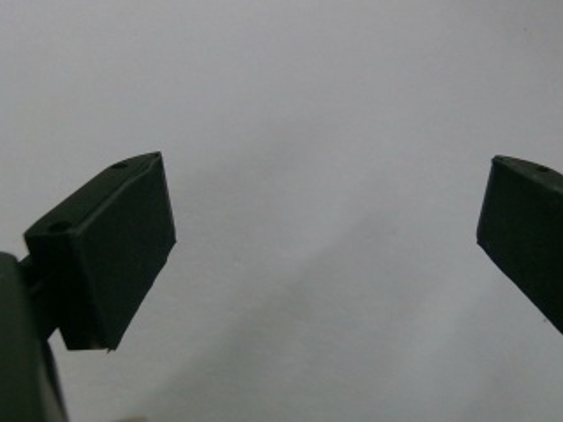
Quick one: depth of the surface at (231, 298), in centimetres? Roughly 15.4 cm from the viewpoint.
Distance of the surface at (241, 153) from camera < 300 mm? yes
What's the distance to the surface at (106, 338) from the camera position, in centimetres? It's about 7.4 cm away.
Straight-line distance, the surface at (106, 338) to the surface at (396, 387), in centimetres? It comes to 10.4 cm.
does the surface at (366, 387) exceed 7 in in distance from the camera no
